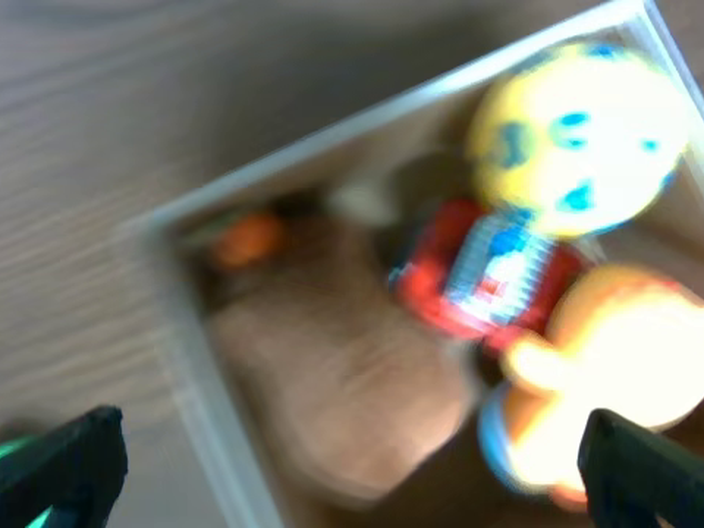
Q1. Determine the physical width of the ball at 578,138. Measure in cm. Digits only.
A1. 6.6

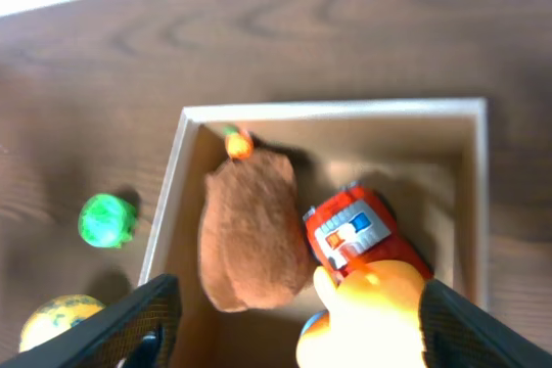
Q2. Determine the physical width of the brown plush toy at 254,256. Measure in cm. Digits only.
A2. 6.7

